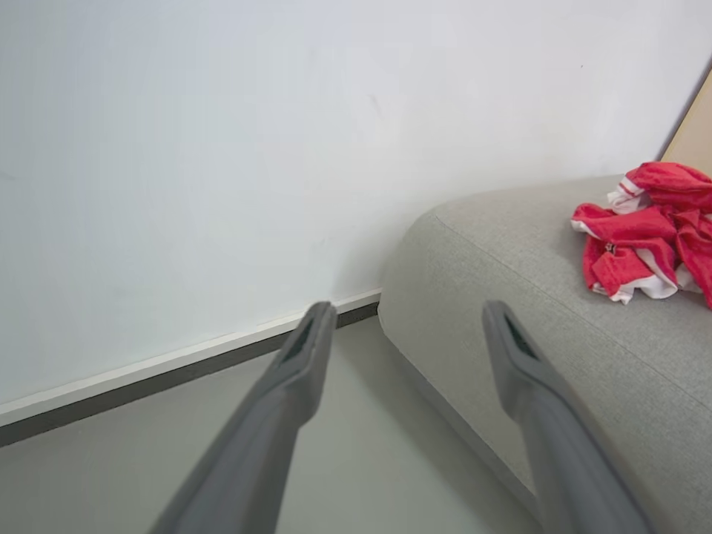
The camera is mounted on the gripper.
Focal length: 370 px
Give me the difference in range between the point at (x=351, y=100) and the point at (x=50, y=157), the first being farther. No need to be exact.
14 cm

Find the distance between the point at (x=365, y=381) and the camera. No need to be exact.
63 cm

What's the range from the camera to the point at (x=64, y=340)? No need to be exact.
46 cm

is the camera less than 20 cm away from the point at (x=65, y=393)
No

I need the actual distance from the point at (x=50, y=157) to the point at (x=406, y=326), not the on-screen one. No need to be exact.
46 cm

Along the viewing direction, how far away is the point at (x=406, y=326)? No need to be exact.
56 cm

Camera distance of the point at (x=418, y=231)? No need to be exact.
53 cm

